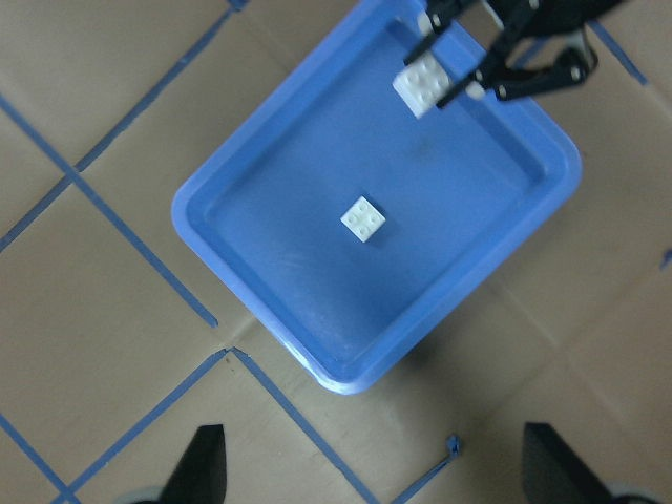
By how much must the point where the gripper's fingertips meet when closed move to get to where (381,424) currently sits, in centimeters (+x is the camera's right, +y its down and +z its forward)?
(3.2, 12.0, 34.5)

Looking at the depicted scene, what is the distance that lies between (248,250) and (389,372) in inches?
7.57

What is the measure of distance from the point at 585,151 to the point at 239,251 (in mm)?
365

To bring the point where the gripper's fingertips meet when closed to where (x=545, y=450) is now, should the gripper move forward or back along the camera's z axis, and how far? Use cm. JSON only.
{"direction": "back", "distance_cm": 3.1}

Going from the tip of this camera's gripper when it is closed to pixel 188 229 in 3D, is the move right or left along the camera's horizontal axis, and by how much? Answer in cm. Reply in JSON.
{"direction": "left", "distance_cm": 15.8}

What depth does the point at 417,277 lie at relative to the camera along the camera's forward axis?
498 mm

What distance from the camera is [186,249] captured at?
50.5cm

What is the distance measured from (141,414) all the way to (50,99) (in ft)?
1.121

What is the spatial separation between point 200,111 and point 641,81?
1.463 ft

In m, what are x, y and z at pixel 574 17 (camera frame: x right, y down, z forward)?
(0.138, -0.139, 0.284)

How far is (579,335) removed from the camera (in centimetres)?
49.7

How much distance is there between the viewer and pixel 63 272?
0.509 metres

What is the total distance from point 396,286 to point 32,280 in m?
0.382

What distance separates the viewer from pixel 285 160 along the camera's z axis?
19.58 inches

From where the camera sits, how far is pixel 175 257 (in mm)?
506

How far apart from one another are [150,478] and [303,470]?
16.3cm

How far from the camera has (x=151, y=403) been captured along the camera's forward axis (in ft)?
1.679

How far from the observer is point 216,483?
0.134 metres

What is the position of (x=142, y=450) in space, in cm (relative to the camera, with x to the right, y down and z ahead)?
(-20.7, 20.8, 51.3)

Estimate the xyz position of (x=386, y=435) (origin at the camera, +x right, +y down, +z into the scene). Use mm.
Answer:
(50, 188, 506)

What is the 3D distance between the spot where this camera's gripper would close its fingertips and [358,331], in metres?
0.343

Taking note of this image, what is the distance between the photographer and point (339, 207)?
49.8 centimetres
